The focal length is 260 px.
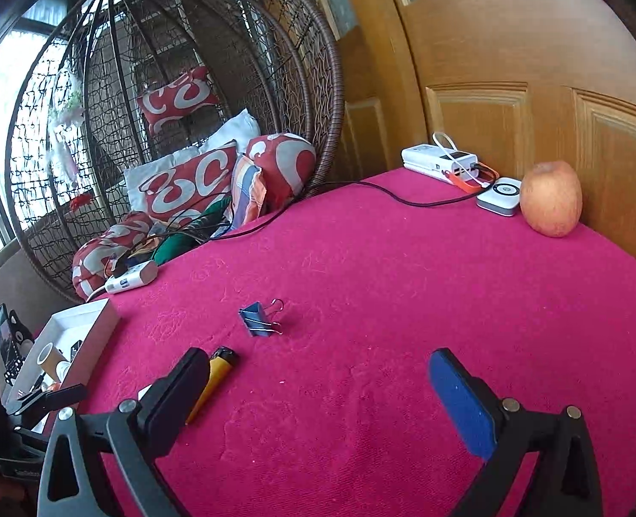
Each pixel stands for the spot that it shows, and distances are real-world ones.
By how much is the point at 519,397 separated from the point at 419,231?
220 millimetres

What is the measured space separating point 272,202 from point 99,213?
0.748 m

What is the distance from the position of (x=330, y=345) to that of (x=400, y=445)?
3.88 inches

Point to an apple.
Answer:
(551, 198)

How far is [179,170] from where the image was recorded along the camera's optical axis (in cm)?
79.3

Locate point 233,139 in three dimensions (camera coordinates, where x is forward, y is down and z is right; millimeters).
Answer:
(830, -423, -296)

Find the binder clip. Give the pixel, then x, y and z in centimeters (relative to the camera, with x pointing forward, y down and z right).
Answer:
(258, 320), at (21.9, 5.3, -5.2)

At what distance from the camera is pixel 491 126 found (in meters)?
0.311

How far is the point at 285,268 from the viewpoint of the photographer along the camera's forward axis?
0.315 metres

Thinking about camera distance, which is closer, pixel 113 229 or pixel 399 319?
pixel 399 319

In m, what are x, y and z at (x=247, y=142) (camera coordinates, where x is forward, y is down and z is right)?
(0.825, -0.405, -0.241)

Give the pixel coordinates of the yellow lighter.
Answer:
(213,380)

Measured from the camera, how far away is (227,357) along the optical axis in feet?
0.677

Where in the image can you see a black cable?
(382, 189)

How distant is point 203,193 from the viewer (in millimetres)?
792

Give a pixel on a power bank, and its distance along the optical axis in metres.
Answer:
(439, 161), 0.381 metres

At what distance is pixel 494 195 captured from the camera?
0.282 meters

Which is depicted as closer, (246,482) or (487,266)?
(246,482)

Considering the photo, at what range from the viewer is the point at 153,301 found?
13.74 inches

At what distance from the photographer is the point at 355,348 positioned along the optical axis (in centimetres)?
19.2

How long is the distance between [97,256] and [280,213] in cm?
48.4

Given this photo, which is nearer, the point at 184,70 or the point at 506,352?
the point at 506,352
